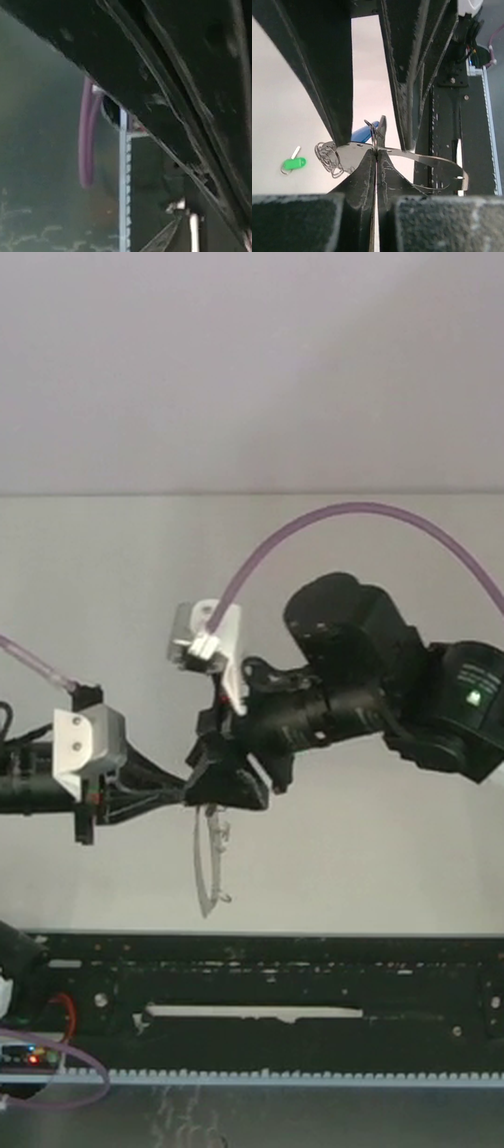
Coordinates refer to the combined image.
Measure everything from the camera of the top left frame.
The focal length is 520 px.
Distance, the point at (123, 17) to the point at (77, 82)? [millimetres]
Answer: 485
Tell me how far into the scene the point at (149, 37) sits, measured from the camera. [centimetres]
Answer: 12.3
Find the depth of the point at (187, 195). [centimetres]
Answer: 49.9
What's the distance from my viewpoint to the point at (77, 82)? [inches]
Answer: 23.6
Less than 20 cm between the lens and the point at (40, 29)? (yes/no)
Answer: Yes
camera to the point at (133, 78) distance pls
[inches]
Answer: 5.2
